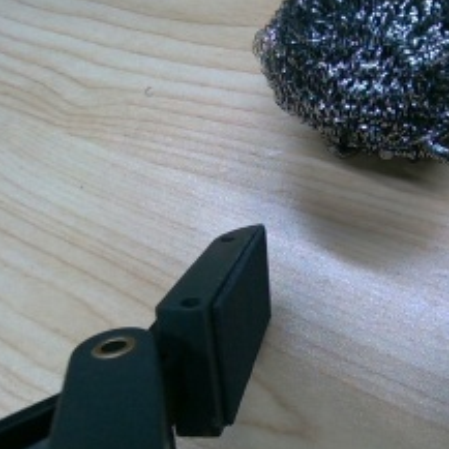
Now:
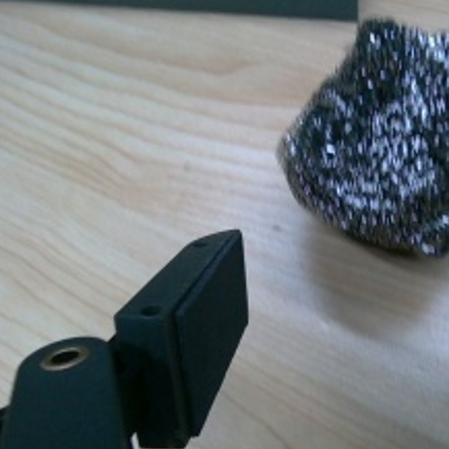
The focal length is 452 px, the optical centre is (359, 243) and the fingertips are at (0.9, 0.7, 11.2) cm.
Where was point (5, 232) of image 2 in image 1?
out of view
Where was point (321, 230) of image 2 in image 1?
[310, 154]
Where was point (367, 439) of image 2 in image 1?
[370, 384]
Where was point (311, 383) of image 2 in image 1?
[304, 323]
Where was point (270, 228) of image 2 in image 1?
[248, 154]
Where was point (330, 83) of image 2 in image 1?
out of view
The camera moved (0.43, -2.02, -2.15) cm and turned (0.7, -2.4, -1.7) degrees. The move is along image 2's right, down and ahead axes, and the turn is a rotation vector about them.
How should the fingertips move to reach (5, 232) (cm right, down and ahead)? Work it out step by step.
Same point in image 1: out of view, so can't triangulate
Depth by eye ~ 15.5 cm
Right of the camera ~ -12.3 cm
Down from the camera ~ -0.4 cm
Offset = (right, down, depth) - fingertips = (-12.3, -0.4, 15.5) - (0.9, 0.7, 11.2) = (-13.2, -1.1, 4.3) cm
Between the fingers? no
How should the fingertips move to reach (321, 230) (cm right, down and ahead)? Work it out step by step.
Same point in image 1: (310, 154)
Lens distortion: small
With the camera's turn undone = (310, 154) rotated by (-0.7, 2.4, 1.7) degrees = (332, 159)
Shift in y = 159 - 230 = -71 px
Pixels from centre = 159 - 243 = -84 px
Depth = (focal length * move down - pixels from centre * move ahead) / shift = (452 * (-2.02) - (-84) * (-2.15)) / (-71) = (-913.04 - 180.6) / (-71) = -1093.64 / (-71) = 15.4 cm
Right of the camera = (x - centre x) * depth / focal length = (321 - 359) * 15.4 / 452 = -1.3 cm
Down from the camera = (y - centre y) * depth / focal length = (230 - 243) * 15.4 / 452 = -0.4 cm
Offset = (right, down, depth) - fingertips = (-1.3, -0.4, 15.4) - (0.9, 0.7, 11.2) = (-2.2, -1.1, 4.2) cm
Between the fingers? no
